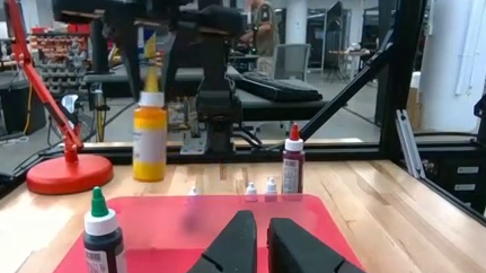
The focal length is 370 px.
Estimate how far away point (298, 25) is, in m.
4.605
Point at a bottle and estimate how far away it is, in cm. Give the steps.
Position in the image: (105, 249)
Endpoints: (83, 244), (121, 239)
Size in pixels = sqrt((121 - 83)^2 + (244 - 239)^2) = 38 px
Real size ≈ 3.4 cm
Distance = focal length * real size / size in pixels = 370 * 3.4 / 38 = 33.1 cm
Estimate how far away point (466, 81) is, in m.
3.478
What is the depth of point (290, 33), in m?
4.700
